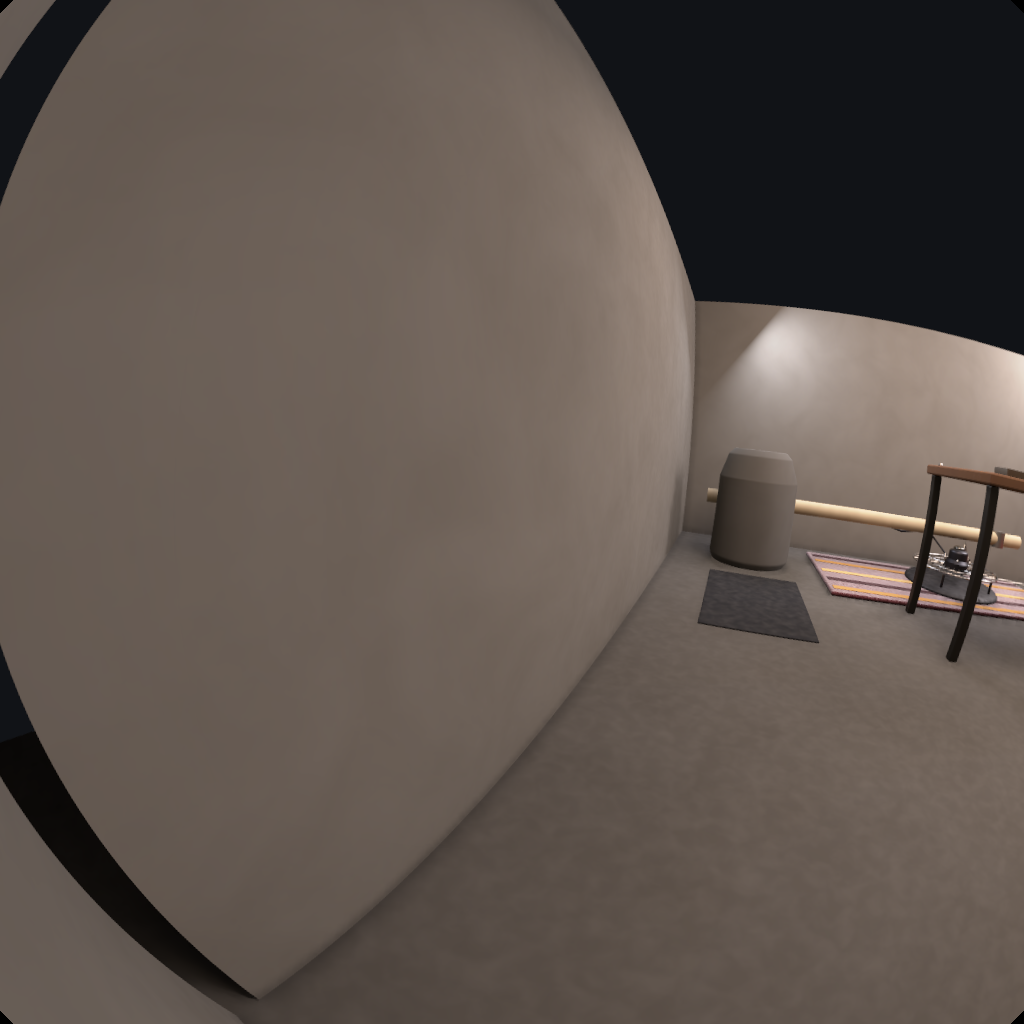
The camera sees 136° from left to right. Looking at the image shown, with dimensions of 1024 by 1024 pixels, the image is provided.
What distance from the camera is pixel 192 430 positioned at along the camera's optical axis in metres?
0.251

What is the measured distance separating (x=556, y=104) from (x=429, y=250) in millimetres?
645

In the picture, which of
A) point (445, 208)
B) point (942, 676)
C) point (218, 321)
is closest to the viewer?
point (218, 321)

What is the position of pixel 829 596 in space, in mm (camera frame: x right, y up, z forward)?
(1756, -467, 1904)

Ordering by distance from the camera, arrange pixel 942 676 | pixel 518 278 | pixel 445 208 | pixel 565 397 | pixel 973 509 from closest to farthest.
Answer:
pixel 445 208 < pixel 518 278 < pixel 565 397 < pixel 942 676 < pixel 973 509

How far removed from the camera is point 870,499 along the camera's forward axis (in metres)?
2.599

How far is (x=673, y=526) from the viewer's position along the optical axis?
281.0 centimetres

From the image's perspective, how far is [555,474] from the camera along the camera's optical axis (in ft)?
2.782

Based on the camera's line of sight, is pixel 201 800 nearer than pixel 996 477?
Yes

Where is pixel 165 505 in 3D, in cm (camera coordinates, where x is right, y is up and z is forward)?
(-24.9, 0.5, 24.0)

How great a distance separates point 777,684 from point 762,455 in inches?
63.23

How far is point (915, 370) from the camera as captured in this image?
2227mm

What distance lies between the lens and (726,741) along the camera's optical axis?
36.06 inches

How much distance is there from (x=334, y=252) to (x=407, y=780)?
666mm

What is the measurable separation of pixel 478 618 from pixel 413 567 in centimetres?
19.3

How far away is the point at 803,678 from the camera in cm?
116.7

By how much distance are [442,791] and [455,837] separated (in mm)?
145

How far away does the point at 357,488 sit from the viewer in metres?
0.411

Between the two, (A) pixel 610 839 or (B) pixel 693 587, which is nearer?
(A) pixel 610 839

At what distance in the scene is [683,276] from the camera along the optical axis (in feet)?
7.812

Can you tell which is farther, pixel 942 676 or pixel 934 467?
pixel 934 467

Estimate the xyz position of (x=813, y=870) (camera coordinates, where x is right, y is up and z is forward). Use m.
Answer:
(0.575, -0.683, 0.470)

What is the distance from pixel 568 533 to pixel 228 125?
91.9 centimetres
